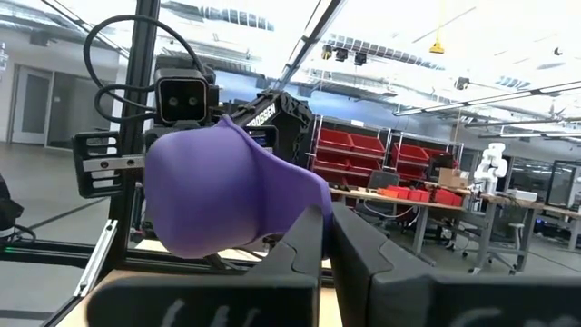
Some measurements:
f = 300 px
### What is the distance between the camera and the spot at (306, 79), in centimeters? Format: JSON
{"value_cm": 493.4}

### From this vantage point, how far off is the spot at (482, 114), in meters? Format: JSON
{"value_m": 5.146}

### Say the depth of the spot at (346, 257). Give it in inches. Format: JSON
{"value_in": 2.9}

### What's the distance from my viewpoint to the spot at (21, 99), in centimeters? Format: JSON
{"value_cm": 463.9}

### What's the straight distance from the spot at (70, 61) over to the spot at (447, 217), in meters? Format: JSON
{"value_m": 6.195}

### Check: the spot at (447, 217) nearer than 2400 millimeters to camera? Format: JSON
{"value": false}

